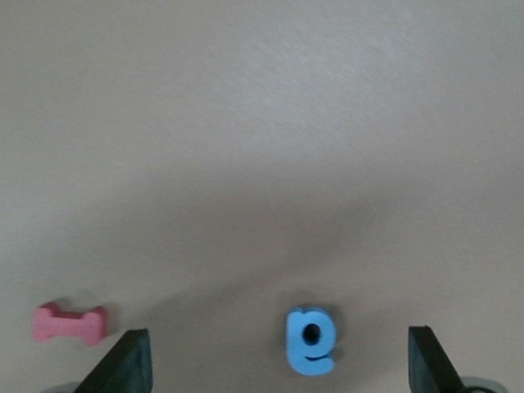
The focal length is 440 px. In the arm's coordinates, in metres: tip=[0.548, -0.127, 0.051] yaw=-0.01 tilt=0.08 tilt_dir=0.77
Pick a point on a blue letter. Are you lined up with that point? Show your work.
Blue letter: pixel (310, 326)
Going straight down, the gripper lands at: (280, 288)
Offset right in the picture ~ 0.014 m
Offset up in the picture ~ -0.020 m
Picture right, in the arm's axes = (cos(yaw), sin(yaw)) = (cos(-0.01), sin(-0.01)) = (1.000, -0.010)
Picture up, in the arm's axes = (-sin(yaw), cos(yaw)) = (0.010, 1.000)
Move = offset right * picture right + offset up * picture up = 0.014 * (1.000, -0.010) + (-0.020) * (0.010, 1.000) = (0.014, -0.020) m
Target = tip + move = (0.548, -0.127) + (0.014, -0.020) = (0.562, -0.147) m
Length of the move = sqrt(0.014**2 + (-0.020)**2) = 0.024 m
Lined up (within 0.02 m)? 0.024 >= 0.02, so no
